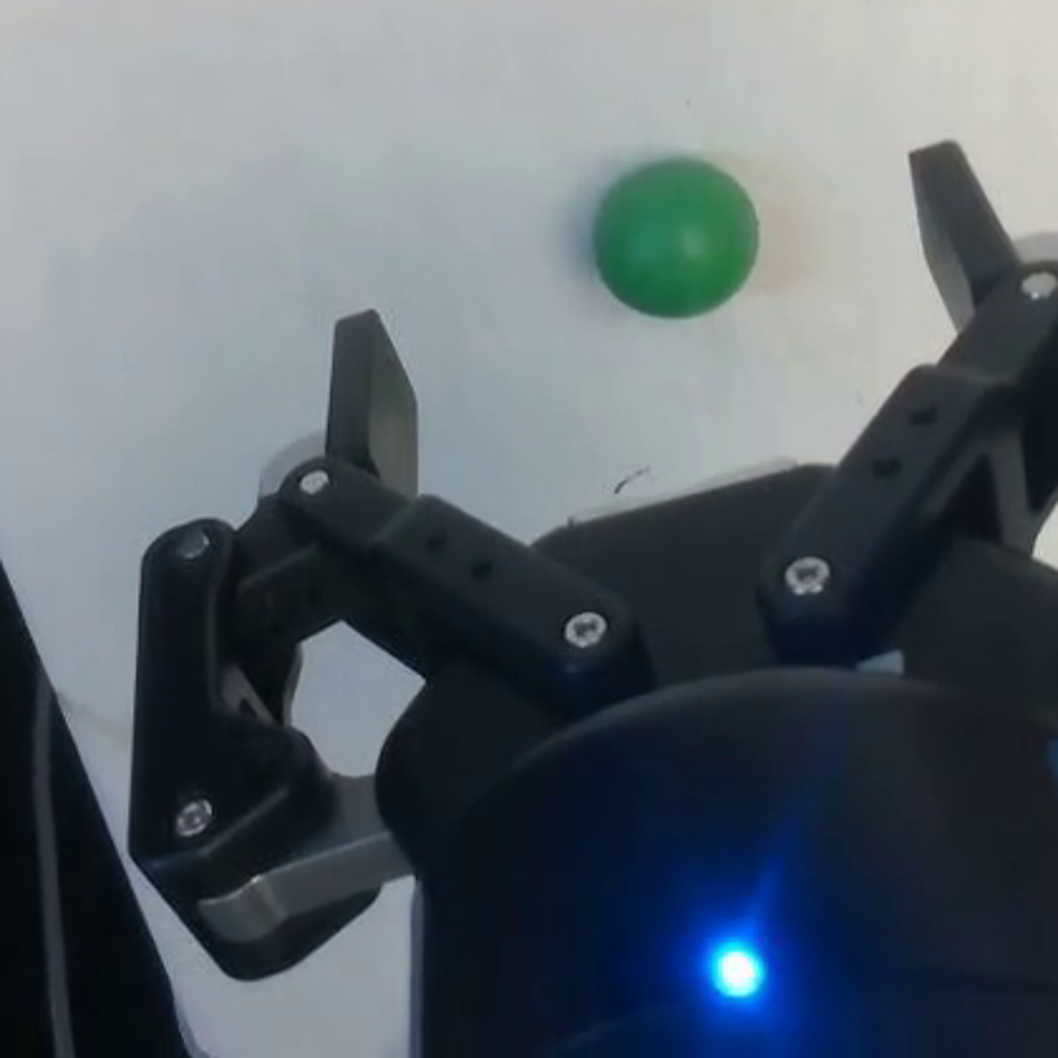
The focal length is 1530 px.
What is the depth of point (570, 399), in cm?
47.5
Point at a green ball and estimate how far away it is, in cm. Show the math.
Location: (676, 225)
Opposite edges: (595, 238), (756, 238)
Size in the image = 756 - 595 = 161 px
Physical size ≈ 4.2 cm
Distance from the camera = focal length × physical size / size in the image = 1530 × 4.2 / 161 = 39.9 cm
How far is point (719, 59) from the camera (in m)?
0.404
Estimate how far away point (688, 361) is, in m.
0.460
